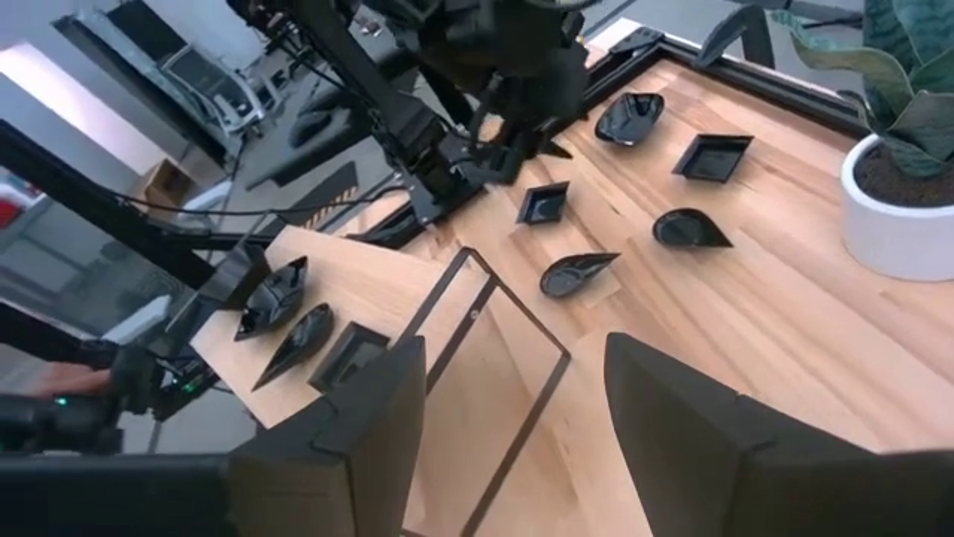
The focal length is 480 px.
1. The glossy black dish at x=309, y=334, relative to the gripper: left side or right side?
I'd say left.
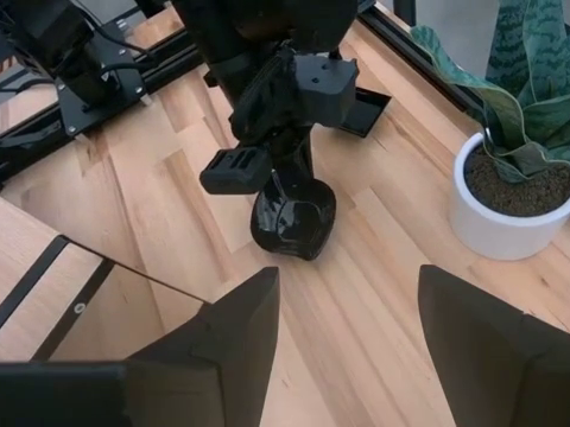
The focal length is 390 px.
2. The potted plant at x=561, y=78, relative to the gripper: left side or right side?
I'd say right.
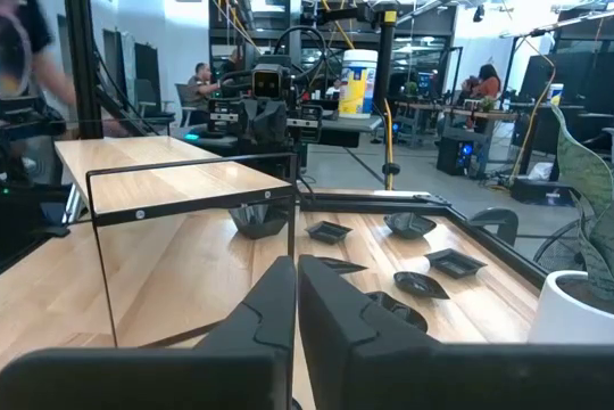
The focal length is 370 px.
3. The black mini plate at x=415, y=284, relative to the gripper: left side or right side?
I'd say right.
